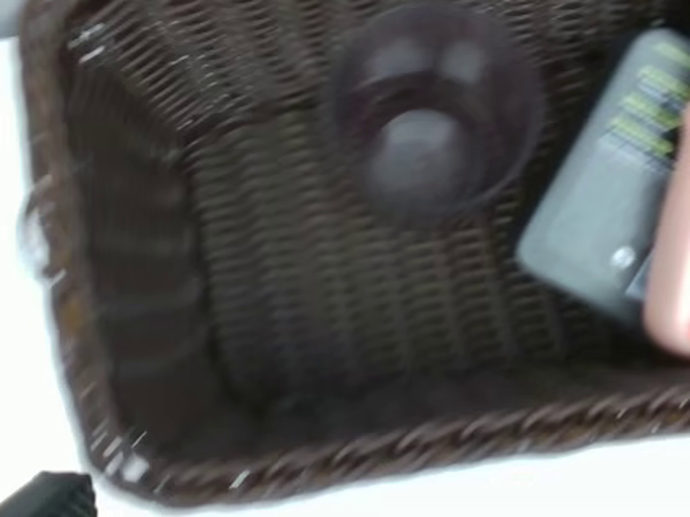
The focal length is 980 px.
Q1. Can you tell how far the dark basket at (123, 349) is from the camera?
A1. 33.0 cm

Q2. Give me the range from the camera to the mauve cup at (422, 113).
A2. 39.9 cm

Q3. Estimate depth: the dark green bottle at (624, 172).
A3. 33.9 cm

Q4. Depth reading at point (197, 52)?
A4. 38.2 cm

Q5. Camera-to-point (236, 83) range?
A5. 40.4 cm

